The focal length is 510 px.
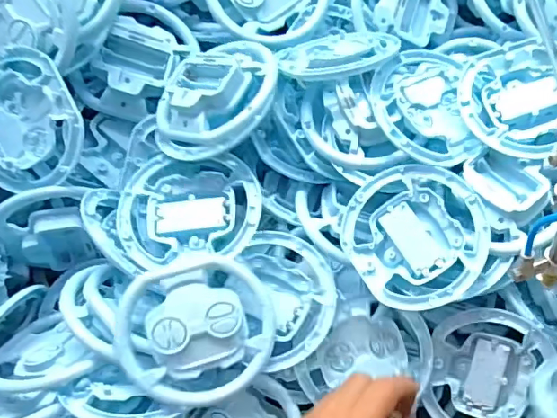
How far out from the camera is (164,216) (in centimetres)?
41.3

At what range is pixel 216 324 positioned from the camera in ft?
1.178

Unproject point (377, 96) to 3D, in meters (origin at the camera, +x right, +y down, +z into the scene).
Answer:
(0.077, -0.084, 0.388)

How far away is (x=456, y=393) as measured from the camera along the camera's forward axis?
14.30 inches

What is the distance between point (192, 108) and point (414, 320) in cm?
22.7

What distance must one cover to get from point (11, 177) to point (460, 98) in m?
0.354

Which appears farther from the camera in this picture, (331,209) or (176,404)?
(331,209)

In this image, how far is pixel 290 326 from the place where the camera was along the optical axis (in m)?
0.377

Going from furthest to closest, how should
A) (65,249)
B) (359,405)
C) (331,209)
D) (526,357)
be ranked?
(65,249) → (331,209) → (526,357) → (359,405)

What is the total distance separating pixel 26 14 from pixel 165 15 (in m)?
0.102

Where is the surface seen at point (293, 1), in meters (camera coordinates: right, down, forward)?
(0.018, -0.177, 0.470)

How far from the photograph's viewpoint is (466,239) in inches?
13.71

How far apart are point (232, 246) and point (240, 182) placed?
5.3cm

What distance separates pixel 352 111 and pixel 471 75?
9.6 cm

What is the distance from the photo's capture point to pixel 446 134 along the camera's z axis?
1.239ft

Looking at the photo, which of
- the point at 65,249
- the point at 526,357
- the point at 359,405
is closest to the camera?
the point at 359,405

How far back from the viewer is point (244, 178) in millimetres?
408

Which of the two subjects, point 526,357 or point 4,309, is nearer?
point 526,357

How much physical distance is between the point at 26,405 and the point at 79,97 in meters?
0.244

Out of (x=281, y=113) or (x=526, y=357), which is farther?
(x=281, y=113)

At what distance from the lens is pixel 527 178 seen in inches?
13.71

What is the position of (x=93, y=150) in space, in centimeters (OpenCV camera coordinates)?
(-14.8, -4.5, 46.6)

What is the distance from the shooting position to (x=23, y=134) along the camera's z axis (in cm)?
43.8
